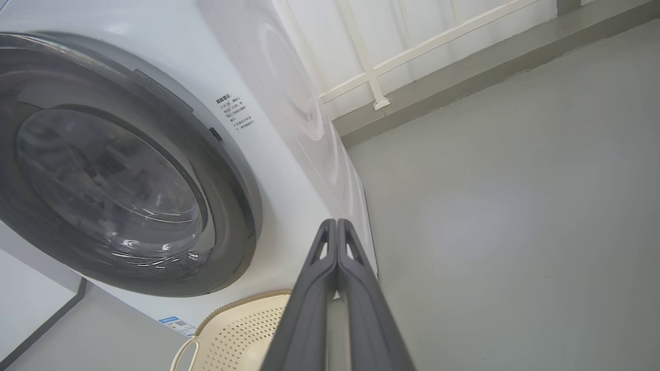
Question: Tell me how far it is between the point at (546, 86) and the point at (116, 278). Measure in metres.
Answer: I'd say 1.364 m.

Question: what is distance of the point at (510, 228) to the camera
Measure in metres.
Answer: Close to 0.545 m.

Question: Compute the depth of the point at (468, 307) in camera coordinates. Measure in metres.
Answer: It's about 0.470 m away.

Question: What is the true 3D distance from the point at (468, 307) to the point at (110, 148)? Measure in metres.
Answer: ~0.652 m

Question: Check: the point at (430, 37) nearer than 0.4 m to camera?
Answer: No

